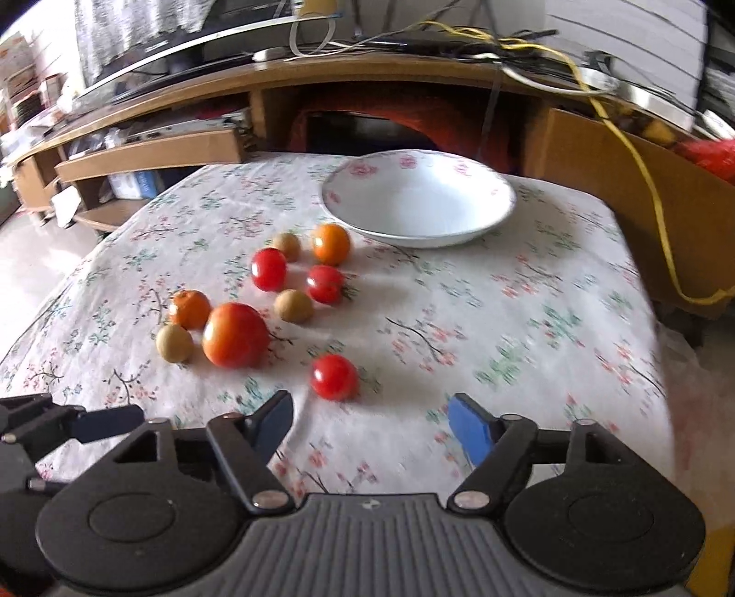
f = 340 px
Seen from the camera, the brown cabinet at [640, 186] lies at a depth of 305 millimetres.
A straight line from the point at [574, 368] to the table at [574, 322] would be 42 millimetres long.
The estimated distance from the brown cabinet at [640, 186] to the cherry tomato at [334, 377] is 426 millimetres.
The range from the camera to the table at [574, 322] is 219 millimetres.
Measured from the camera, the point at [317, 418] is 189 millimetres away.
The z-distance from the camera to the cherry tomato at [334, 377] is 185 millimetres.
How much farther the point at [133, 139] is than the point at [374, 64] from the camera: 157 millimetres.
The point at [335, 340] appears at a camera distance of 228 millimetres.
